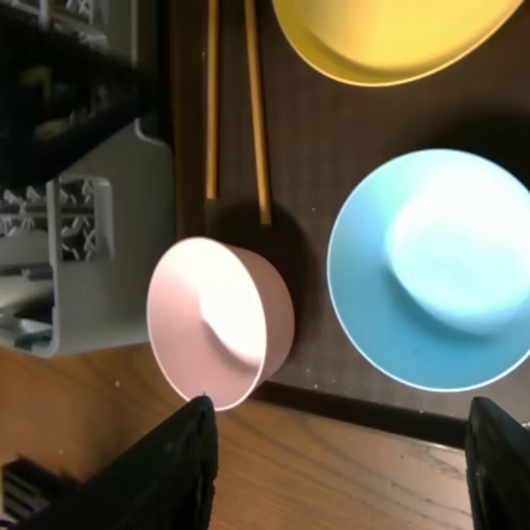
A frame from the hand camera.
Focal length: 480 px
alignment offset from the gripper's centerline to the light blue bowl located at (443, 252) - 0.060 m right; 0.036 m down
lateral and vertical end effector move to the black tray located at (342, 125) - 0.003 m right; 0.023 m up
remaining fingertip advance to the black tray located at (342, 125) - 0.248 m
